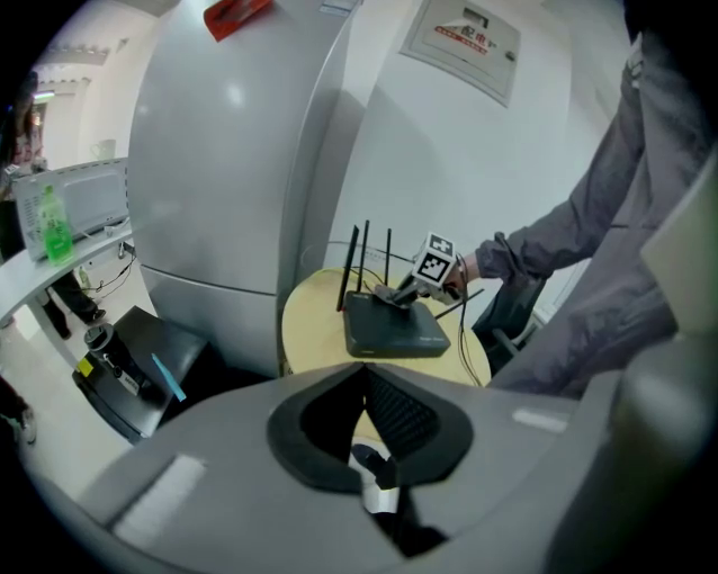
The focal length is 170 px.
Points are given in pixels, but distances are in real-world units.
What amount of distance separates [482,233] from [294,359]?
0.755m

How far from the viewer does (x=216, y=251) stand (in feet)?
1.181

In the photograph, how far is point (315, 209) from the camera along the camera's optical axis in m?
0.821

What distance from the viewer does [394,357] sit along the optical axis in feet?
1.087

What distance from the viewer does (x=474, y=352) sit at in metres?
0.411

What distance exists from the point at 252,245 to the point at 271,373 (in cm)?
55.5

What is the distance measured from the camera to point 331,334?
34.9 centimetres

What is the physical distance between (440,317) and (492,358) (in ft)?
1.869

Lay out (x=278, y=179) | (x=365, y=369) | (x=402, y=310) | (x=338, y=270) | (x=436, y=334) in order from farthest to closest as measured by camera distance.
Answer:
(x=338, y=270) > (x=402, y=310) > (x=436, y=334) > (x=278, y=179) > (x=365, y=369)

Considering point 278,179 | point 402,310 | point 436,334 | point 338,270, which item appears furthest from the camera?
point 338,270

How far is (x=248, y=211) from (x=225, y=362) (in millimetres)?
660

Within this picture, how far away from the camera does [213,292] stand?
1.366 ft

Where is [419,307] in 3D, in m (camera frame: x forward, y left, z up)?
(0.455, -0.167, -0.058)

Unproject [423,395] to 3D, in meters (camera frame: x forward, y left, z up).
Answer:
(0.065, -0.029, -0.049)

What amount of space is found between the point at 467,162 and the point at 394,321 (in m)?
0.620

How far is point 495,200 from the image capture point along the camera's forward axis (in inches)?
19.88

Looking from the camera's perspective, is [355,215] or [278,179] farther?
[355,215]

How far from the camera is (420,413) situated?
60mm

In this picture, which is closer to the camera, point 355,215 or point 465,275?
point 465,275

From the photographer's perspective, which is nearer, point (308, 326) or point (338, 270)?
point (308, 326)

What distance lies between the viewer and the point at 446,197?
0.540 m

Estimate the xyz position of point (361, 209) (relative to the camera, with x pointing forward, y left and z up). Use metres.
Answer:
(0.607, -0.010, 0.292)

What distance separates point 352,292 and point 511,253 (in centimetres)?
36.1
